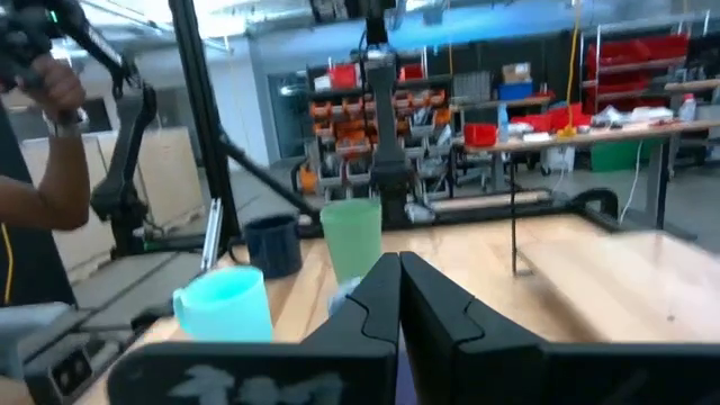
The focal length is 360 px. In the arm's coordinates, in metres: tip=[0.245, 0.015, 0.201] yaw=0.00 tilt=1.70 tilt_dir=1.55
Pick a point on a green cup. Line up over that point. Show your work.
Green cup: at (363, 228)
Where the gripper would land: below the picture
Offset right in the picture ≈ -0.021 m
Offset up in the picture ≈ 0.351 m
Picture right, in the arm's axes = (cos(yaw), sin(yaw)) = (cos(0.00), sin(0.00)) = (1.000, 0.000)
Picture up, in the arm's axes = (-sin(yaw), cos(yaw)) = (0.000, 1.000)
Move = offset right × picture right + offset up × picture up = -0.021 × (1.000, 0.000) + 0.351 × (0.000, 1.000) = (-0.021, 0.351) m
Target = tip + move = (0.245, 0.015) + (-0.021, 0.351) = (0.224, 0.366) m
Distance to move = √((-0.021)² + 0.351²) = 0.352 m
Lined up before moving (within 0.02 m)? 0.352 ≥ 0.02, so no
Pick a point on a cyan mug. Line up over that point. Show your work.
Cyan mug: at (221, 308)
Where the gripper would land: below the picture
Offset right in the picture ≈ -0.166 m
Offset up in the picture ≈ 0.222 m
Picture right, in the arm's axes = (cos(yaw), sin(yaw)) = (cos(0.00), sin(0.00)) = (1.000, 0.000)
Picture up, in the arm's axes = (-sin(yaw), cos(yaw)) = (0.000, 1.000)
Move = offset right × picture right + offset up × picture up = -0.166 × (1.000, 0.000) + 0.222 × (0.000, 1.000) = (-0.166, 0.222) m
Target = tip + move = (0.245, 0.015) + (-0.166, 0.222) = (0.079, 0.237) m
Distance to move = √((-0.166)² + 0.222²) = 0.277 m
Lined up before moving (within 0.02 m)? 0.277 ≥ 0.02, so no
